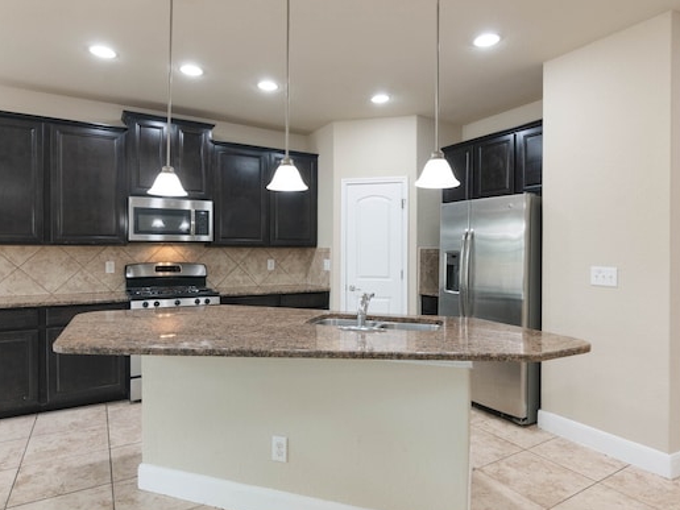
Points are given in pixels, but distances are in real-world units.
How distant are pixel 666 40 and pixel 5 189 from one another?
4747mm

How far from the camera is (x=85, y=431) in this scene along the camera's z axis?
3311 millimetres

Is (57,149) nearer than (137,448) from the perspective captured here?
No

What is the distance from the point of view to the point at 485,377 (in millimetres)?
3645

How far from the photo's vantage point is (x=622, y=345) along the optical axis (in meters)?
2.82

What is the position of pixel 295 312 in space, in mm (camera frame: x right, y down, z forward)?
(-263, 349, 2735)

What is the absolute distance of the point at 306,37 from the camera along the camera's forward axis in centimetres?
302

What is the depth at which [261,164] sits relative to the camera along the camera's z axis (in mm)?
4823

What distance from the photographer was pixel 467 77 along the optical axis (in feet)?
11.9

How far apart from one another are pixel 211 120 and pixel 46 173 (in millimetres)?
1652

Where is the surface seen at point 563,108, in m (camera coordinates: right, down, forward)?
(1.60, -1.05, 3.22)

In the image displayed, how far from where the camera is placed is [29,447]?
3.05 m

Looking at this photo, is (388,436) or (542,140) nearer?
(388,436)

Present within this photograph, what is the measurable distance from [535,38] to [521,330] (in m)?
2.02

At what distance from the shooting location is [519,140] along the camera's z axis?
378cm

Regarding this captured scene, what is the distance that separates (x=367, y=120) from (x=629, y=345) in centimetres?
315

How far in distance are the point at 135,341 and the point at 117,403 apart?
2.48m

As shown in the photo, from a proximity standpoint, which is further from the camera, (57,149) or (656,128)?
(57,149)

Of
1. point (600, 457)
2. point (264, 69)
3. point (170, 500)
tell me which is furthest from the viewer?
point (264, 69)

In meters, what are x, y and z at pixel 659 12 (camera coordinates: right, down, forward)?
(1.87, -1.42, 2.62)

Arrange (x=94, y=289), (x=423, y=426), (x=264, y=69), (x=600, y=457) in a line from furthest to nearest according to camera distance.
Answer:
1. (x=94, y=289)
2. (x=264, y=69)
3. (x=600, y=457)
4. (x=423, y=426)

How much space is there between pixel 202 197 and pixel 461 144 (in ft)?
8.42

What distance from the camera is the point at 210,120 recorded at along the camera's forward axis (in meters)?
4.85
